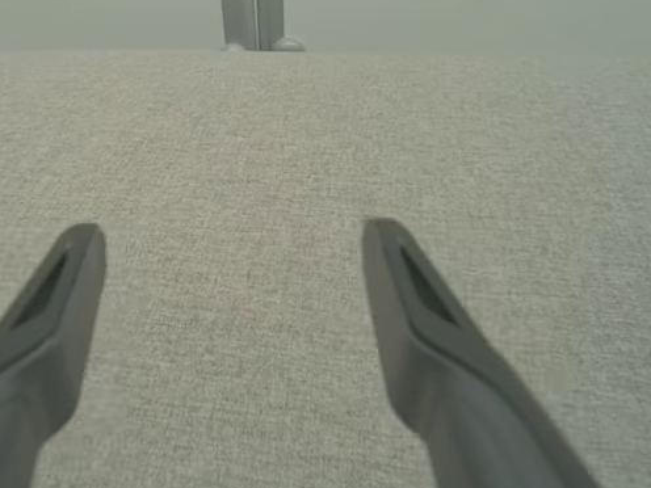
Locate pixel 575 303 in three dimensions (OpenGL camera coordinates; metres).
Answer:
(0.086, -0.020, -0.247)

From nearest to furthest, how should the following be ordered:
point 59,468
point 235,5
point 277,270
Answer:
point 59,468
point 277,270
point 235,5

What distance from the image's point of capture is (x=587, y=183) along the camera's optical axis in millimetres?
303

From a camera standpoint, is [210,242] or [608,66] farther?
[608,66]

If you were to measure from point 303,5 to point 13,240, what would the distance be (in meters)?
0.560

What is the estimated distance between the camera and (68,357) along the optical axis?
0.083 metres

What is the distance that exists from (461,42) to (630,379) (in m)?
0.593

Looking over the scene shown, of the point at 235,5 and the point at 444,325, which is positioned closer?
the point at 444,325

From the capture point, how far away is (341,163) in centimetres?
30.9

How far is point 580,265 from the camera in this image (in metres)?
0.262

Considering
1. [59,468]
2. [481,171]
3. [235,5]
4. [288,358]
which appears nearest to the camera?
[59,468]

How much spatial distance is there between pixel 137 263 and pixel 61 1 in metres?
0.612

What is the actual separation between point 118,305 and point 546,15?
63.9cm

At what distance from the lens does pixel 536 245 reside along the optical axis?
269 mm

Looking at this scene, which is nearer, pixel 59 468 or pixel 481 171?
pixel 59 468

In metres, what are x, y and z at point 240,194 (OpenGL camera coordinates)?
(-0.037, 0.022, -0.286)

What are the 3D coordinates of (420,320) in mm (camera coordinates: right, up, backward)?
(12, -10, -90)

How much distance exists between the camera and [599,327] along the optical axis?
0.239 metres

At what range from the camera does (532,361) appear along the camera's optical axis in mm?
226

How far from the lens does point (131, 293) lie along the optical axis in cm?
23.8

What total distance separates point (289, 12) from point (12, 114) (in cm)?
46.1

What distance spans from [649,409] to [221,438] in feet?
0.420

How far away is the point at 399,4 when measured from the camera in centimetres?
72.5
